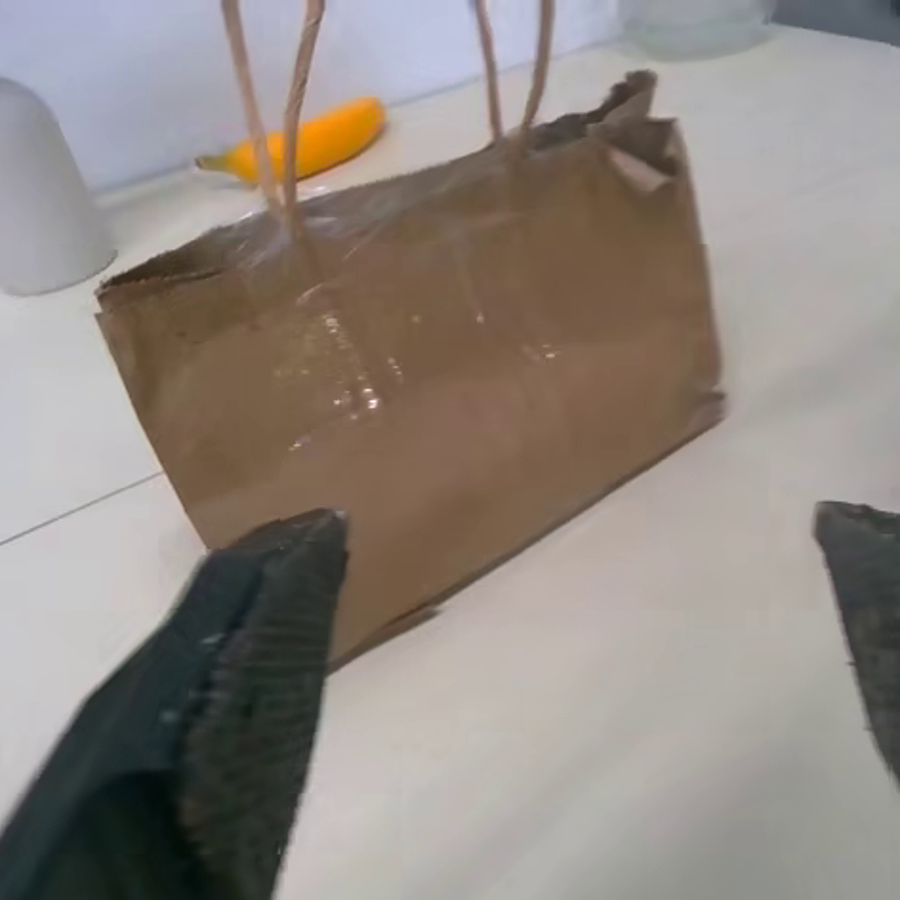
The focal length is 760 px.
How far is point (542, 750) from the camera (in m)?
0.229
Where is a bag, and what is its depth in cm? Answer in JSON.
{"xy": [450, 351], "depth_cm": 26.0}
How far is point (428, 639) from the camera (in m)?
0.264
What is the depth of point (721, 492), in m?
0.300
